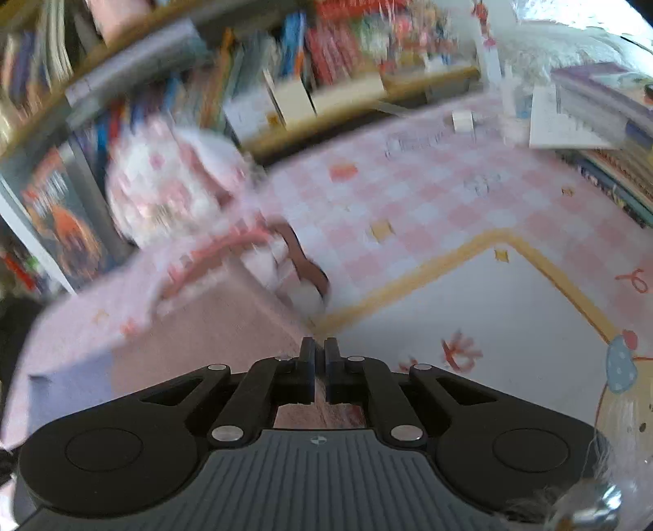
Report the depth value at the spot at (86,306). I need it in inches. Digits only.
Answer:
16.3
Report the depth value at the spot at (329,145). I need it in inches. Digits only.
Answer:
17.8
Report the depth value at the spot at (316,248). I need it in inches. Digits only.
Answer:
11.4
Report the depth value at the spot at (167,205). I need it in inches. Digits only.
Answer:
15.0
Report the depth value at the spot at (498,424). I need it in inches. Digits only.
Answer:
2.1
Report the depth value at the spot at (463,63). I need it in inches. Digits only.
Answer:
17.2
